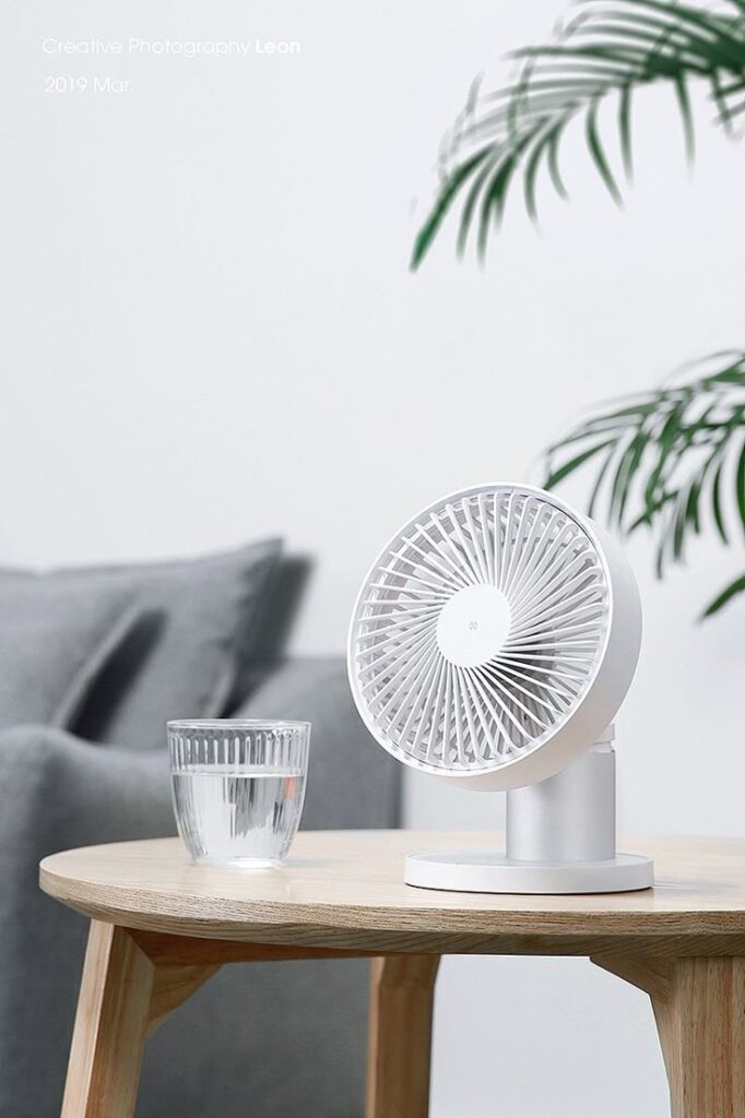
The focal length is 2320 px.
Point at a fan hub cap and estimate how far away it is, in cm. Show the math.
Pixel: (473, 625)
Edges: (453, 663), (495, 586)
Size in pixels = √((495 - 453)² + (663 - 586)²) = 88 px
True size ≈ 5.0 cm
Depth = focal length × true size / size in pixels = 2320 × 5.0 / 88 = 131.8 cm
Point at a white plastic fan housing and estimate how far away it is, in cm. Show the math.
Pixel: (494, 638)
Edges: (420, 770), (567, 506)
Size in pixels = √((567 - 420)² + (770 - 506)²) = 302 px
True size ≈ 17.4 cm
Depth = focal length × true size / size in pixels = 2320 × 17.4 / 302 = 133.7 cm
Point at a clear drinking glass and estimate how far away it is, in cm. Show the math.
Pixel: (238, 788)
Edges: (237, 721), (238, 866)
Size in pixels = √((238 - 237)² + (866 - 721)²) = 145 px
True size ≈ 9.0 cm
Depth = focal length × true size / size in pixels = 2320 × 9.0 / 145 = 144.0 cm
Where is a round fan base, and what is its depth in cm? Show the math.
Pixel: (527, 875)
Edges: (406, 870), (652, 877)
Size in pixels = √((652 - 406)² + (877 - 870)²) = 246 px
True size ≈ 13.9 cm
Depth = focal length × true size / size in pixels = 2320 × 13.9 / 246 = 131.1 cm
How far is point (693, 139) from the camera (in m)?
2.057
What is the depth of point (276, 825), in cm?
144.1
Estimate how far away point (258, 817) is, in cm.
143.5
